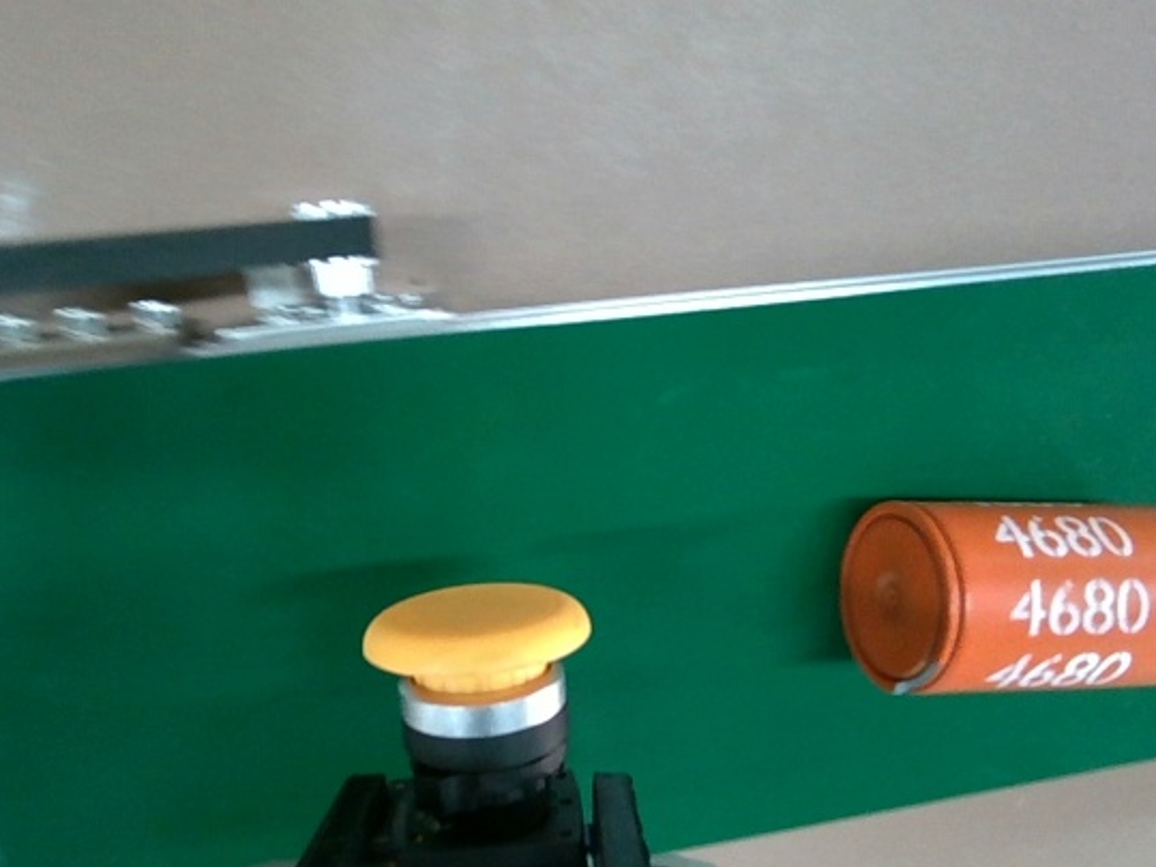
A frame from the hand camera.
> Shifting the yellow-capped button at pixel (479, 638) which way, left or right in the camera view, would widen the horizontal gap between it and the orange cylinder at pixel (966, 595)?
Left.
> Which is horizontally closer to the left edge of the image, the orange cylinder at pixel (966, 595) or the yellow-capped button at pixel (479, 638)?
The yellow-capped button.
